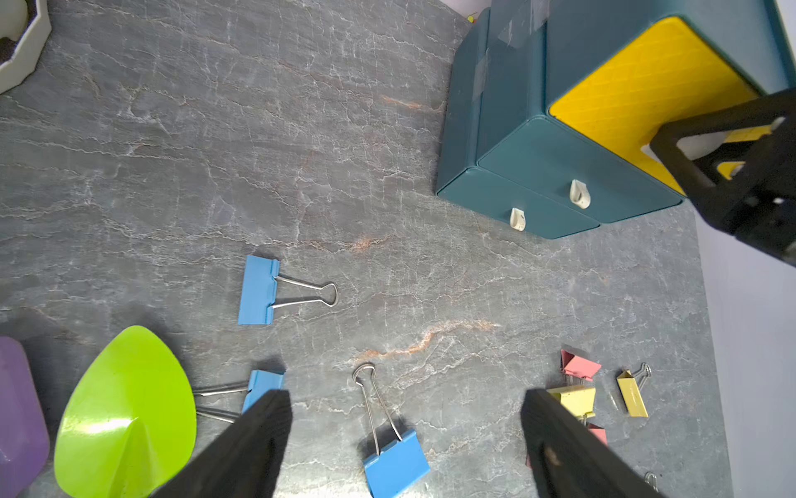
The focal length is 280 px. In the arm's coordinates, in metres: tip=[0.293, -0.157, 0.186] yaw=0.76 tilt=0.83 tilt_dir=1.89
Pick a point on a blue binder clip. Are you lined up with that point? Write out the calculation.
Blue binder clip: pixel (261, 274)
Where the gripper would land if it went straight down: (318, 355)
Offset right in the picture ≈ -0.053 m
Offset up in the picture ≈ 0.062 m
Picture right, in the arm's axes = (cos(yaw), sin(yaw)) = (cos(0.76), sin(0.76)) = (0.725, 0.689)
Picture up, in the arm's axes = (-sin(yaw), cos(yaw)) = (-0.689, 0.725)
Move = offset right × picture right + offset up × picture up = -0.053 × (0.725, 0.689) + 0.062 × (-0.689, 0.725) = (-0.081, 0.008) m
New position = tip + move = (0.293, -0.157) + (-0.081, 0.008) = (0.212, -0.149) m
Distance to move = √((-0.081)² + 0.008²) = 0.081 m
Lined up (within 0.02 m)? 0.081 ≥ 0.02, so no
